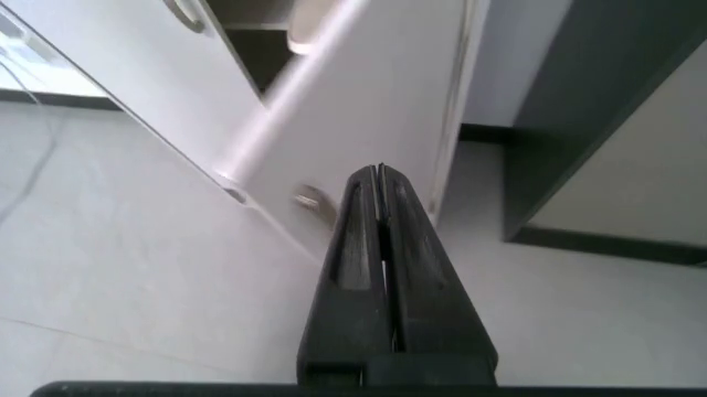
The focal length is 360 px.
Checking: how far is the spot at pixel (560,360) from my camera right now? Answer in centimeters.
79 centimetres

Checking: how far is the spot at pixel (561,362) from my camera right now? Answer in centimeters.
79 centimetres

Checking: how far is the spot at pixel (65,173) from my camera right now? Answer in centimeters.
122 centimetres

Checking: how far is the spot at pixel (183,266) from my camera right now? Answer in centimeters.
101 centimetres

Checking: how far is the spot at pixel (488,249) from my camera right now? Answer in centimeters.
90 centimetres

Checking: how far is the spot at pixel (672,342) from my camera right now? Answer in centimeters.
77 centimetres

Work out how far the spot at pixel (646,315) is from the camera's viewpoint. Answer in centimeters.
80 centimetres

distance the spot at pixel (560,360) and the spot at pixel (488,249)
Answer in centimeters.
28 centimetres

